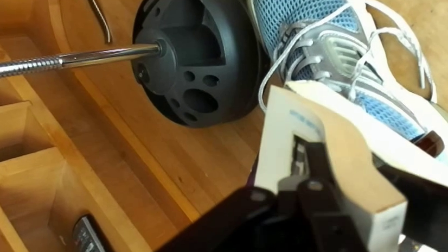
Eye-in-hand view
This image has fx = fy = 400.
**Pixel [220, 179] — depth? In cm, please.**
54.0cm

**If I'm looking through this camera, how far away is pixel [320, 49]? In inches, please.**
11.7in

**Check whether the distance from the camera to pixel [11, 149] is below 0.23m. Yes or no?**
no

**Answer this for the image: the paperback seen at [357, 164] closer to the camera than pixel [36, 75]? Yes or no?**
yes

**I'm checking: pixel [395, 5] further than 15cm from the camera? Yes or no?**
yes

